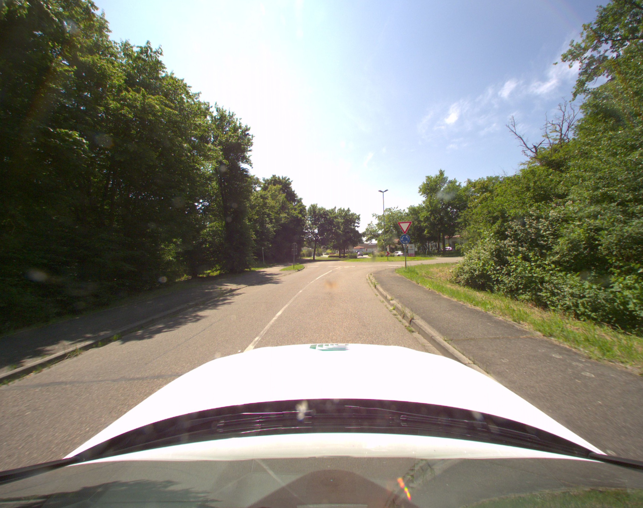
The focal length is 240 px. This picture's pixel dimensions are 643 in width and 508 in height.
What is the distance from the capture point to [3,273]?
5.63m

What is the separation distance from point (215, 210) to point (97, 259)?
34.2 ft

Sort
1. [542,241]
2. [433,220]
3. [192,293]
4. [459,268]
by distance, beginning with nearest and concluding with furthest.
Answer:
[542,241] → [192,293] → [459,268] → [433,220]

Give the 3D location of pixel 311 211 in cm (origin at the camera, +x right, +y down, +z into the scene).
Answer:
(-268, -741, 4423)

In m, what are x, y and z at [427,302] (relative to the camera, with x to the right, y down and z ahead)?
(2.71, 1.32, 6.46)

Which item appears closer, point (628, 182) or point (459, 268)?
point (628, 182)

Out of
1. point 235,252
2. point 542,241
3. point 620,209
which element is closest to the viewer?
point 620,209

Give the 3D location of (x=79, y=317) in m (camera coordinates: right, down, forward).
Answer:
(-7.09, 1.83, 6.91)

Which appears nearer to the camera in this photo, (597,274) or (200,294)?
(597,274)

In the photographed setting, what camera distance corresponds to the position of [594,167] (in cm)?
659

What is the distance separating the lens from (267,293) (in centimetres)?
965

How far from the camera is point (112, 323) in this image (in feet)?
18.7

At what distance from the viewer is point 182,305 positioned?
7368 millimetres

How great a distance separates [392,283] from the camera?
10.6 metres

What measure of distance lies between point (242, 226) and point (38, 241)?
1540 cm

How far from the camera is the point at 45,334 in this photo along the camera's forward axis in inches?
194

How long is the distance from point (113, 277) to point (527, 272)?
54.4 feet

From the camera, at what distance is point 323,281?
1277cm

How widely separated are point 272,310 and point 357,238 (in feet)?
173

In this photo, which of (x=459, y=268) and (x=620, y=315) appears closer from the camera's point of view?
(x=620, y=315)

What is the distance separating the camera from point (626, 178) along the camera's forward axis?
651cm

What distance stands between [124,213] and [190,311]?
8.31 metres

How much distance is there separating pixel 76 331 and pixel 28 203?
4.87m
